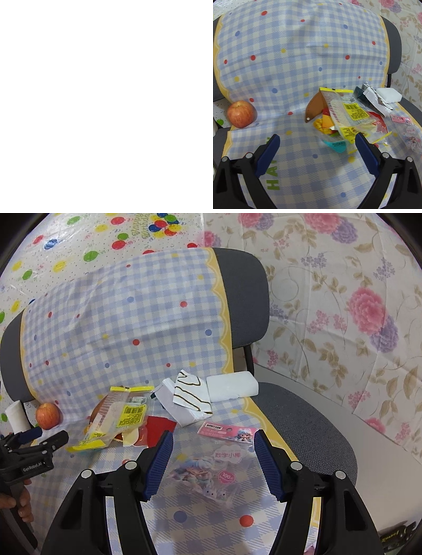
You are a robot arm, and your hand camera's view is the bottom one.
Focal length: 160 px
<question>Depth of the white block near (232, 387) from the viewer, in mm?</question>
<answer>332 mm</answer>
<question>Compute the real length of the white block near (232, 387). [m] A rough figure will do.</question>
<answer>0.10 m</answer>
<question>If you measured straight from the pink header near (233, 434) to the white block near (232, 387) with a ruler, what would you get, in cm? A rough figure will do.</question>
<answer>11 cm</answer>
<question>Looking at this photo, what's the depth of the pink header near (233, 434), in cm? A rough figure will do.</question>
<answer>25 cm</answer>
